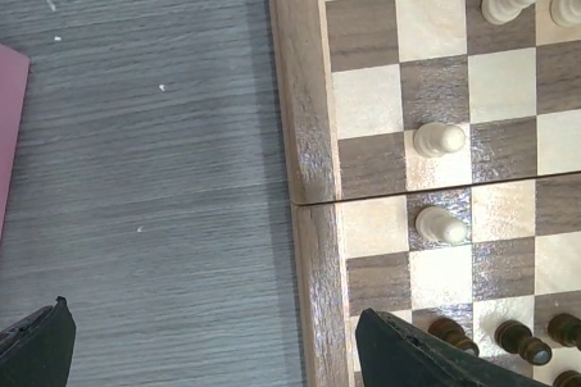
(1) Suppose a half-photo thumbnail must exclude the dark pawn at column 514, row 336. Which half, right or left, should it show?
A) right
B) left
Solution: B
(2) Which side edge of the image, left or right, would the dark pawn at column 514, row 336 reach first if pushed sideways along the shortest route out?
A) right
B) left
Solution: A
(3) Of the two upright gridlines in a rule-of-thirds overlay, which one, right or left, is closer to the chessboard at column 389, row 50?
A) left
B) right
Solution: B
